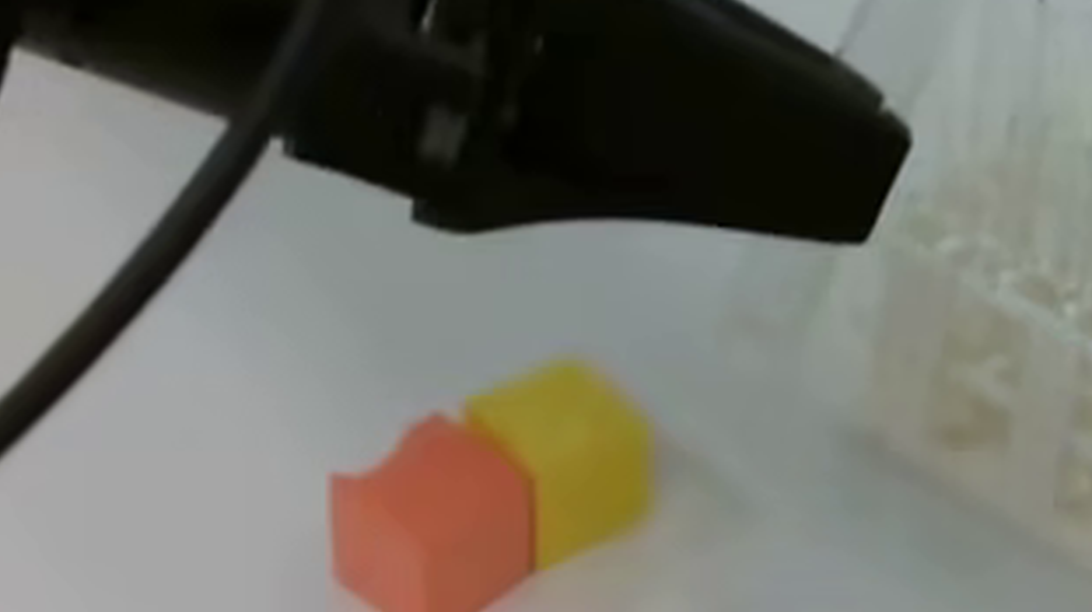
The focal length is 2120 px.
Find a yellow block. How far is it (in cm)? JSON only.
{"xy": [575, 445], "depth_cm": 55.2}
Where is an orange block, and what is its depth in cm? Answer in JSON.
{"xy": [428, 526], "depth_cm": 52.1}
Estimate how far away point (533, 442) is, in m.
0.55
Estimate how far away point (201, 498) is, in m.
0.58
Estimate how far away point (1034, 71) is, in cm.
53.5
